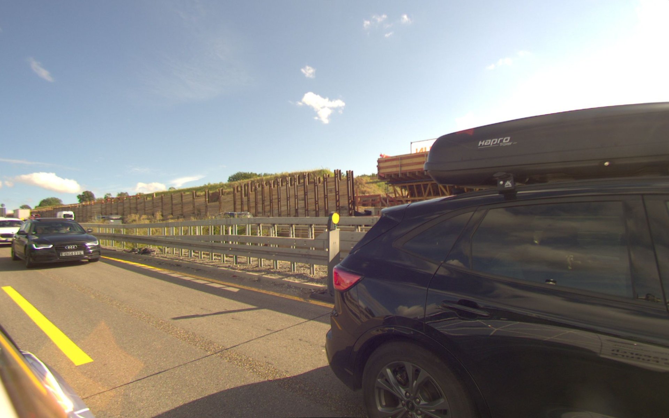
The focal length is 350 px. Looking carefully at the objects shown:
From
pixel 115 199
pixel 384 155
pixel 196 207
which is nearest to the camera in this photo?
pixel 384 155

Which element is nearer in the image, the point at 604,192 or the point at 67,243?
the point at 604,192

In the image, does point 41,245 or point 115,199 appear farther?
point 115,199

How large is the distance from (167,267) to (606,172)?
1039cm

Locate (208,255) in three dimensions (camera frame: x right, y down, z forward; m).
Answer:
(-4.32, 1.67, 12.47)

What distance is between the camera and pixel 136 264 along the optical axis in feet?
36.4

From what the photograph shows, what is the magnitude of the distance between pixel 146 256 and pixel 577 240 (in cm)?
1374

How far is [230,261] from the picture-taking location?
34.9ft

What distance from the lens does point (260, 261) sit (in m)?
9.16

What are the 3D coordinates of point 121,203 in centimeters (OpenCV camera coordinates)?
(-3590, -63, 5997)

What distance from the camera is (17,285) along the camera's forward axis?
7850mm

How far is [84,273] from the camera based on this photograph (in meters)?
9.45

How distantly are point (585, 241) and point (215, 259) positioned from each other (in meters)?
11.0

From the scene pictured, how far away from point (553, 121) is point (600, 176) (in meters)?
0.40

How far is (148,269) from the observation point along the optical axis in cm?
989

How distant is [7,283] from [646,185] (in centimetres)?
1123

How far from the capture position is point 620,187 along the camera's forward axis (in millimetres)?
1577

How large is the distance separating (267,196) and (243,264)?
24610 millimetres

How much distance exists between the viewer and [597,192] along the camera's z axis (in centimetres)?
161

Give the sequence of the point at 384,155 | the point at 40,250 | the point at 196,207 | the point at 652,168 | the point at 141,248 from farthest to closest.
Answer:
the point at 196,207 > the point at 384,155 > the point at 141,248 > the point at 40,250 > the point at 652,168

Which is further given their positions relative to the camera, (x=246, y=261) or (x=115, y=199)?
(x=115, y=199)

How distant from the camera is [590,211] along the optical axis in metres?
1.63

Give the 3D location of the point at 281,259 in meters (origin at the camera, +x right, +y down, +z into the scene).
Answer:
(-1.10, 1.15, 8.01)
